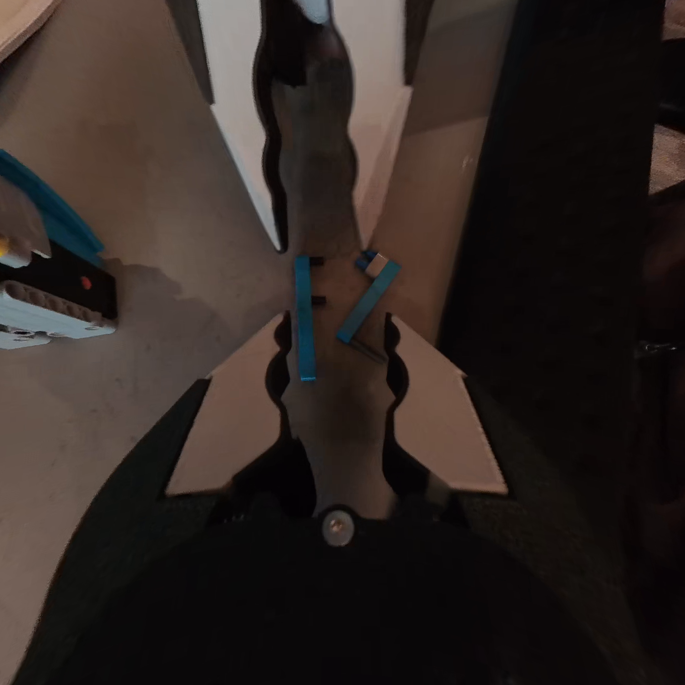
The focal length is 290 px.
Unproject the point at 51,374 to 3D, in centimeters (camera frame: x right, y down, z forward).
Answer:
(-15.1, 1.6, 14.9)

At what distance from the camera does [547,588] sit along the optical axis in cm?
4.5

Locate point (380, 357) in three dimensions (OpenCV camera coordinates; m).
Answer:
(0.021, 0.008, 0.160)

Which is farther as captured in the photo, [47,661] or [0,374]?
[0,374]

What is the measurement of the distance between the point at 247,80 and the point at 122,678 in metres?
0.164

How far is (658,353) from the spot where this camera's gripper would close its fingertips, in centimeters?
20.9

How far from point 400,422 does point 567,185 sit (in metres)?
0.182

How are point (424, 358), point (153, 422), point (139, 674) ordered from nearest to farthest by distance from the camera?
point (139, 674)
point (424, 358)
point (153, 422)

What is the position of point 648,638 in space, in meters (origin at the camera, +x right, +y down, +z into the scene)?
(0.197, 0.191, 0.185)

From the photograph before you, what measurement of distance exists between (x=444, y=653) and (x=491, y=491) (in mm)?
31

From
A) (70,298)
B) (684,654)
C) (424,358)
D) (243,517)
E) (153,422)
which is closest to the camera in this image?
(243,517)

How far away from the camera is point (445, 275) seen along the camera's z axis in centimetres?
17.3

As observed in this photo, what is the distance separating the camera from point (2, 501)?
13.7cm

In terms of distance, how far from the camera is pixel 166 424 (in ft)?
0.250

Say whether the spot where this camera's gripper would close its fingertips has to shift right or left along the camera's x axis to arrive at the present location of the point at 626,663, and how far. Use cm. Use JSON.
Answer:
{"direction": "right", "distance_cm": 4.0}

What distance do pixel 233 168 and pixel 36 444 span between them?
18.3 centimetres

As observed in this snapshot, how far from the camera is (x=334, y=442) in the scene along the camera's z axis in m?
0.151

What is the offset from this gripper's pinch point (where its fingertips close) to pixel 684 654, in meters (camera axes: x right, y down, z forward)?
(0.203, 0.200, 0.018)

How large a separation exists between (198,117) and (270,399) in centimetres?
20.2

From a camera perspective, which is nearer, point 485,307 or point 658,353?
point 485,307

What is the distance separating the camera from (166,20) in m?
0.197

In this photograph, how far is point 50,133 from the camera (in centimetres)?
17.5

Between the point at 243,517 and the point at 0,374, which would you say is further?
the point at 0,374

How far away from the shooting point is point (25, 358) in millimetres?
150

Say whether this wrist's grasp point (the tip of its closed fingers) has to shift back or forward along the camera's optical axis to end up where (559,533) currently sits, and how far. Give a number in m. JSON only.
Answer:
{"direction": "back", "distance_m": 0.098}

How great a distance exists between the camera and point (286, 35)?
12.5cm
